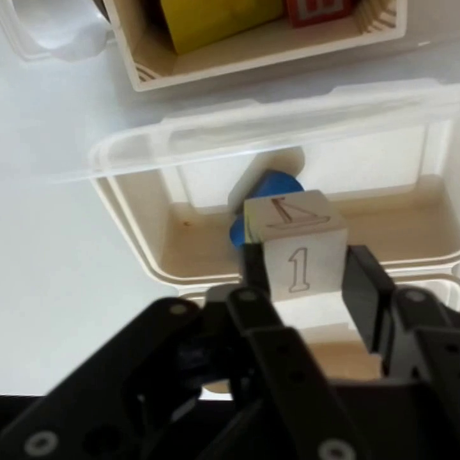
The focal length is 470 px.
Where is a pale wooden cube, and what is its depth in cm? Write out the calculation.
Pixel: (294, 222)
Opposite edges: (290, 193), (305, 296)
Apparent size = √((305 − 290)² + (296 − 193)²) = 104 px
True size ≈ 3.9 cm
Depth = focal length × true size ÷ apparent size = 470 × 3.9 ÷ 104 = 17.6 cm
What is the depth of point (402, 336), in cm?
11.3
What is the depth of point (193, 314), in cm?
11.7
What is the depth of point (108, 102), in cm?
31.7
